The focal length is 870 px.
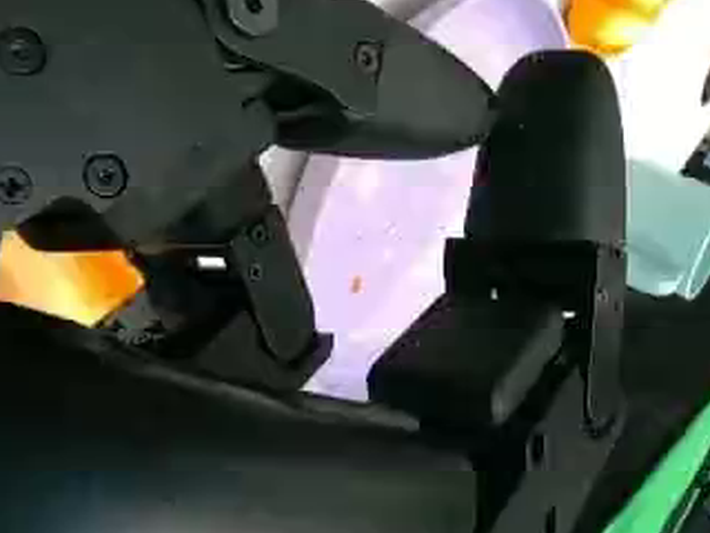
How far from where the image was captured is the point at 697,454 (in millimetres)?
1005

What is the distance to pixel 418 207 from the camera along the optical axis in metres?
0.382

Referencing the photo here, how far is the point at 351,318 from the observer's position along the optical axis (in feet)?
1.242

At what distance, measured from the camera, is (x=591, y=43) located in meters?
0.438

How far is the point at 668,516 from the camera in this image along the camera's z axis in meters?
1.024

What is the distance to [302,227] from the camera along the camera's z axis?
31.0 centimetres

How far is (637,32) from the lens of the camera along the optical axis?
43.1 cm

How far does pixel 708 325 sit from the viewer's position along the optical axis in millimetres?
993

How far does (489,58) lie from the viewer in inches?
15.04
